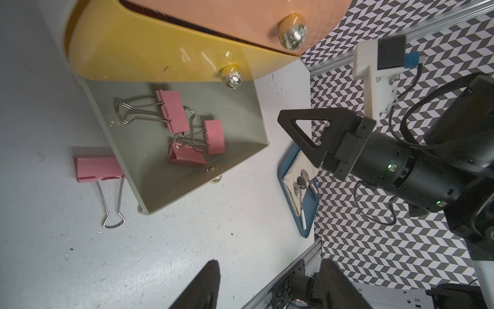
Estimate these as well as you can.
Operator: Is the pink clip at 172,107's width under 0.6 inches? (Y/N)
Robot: N
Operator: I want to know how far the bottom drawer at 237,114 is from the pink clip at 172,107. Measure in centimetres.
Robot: ~10 centimetres
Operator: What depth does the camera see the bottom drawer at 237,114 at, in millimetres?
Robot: It's 302 millimetres away.
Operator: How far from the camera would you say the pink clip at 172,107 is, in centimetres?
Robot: 24 centimetres or so.
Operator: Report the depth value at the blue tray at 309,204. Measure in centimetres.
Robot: Depth: 69 centimetres.
